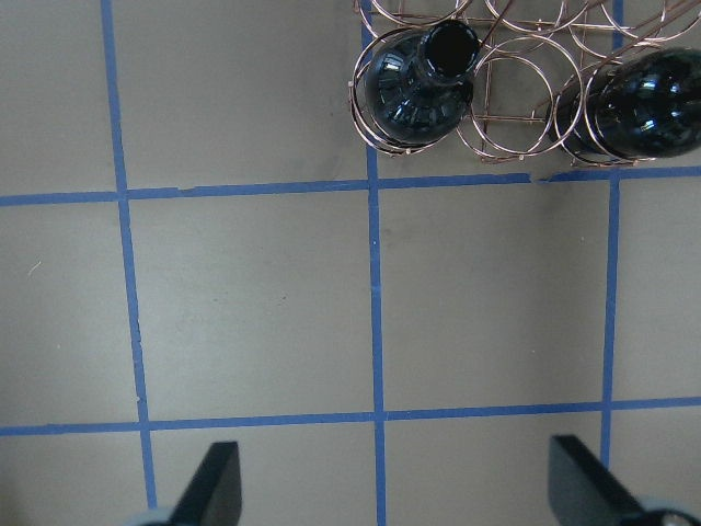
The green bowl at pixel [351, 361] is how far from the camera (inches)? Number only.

No green bowl in view.

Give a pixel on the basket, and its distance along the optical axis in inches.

[509, 100], 19.0 in

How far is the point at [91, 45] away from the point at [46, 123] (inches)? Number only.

3.4

